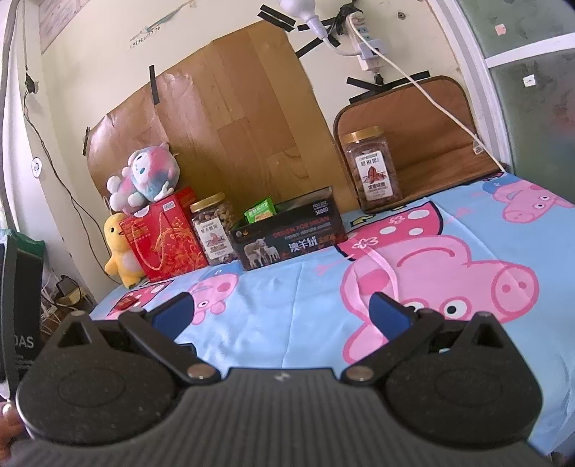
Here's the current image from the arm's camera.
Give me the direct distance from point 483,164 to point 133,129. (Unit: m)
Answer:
About 0.959 metres apart.
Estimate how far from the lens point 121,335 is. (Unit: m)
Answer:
0.074 metres or so.
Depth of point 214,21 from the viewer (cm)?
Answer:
It's about 54.2 centimetres away.
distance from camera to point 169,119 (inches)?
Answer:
About 25.8 inches from the camera.
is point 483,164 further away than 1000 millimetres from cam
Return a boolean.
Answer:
false
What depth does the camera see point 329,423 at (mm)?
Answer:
It's roughly 40 millimetres from the lens.
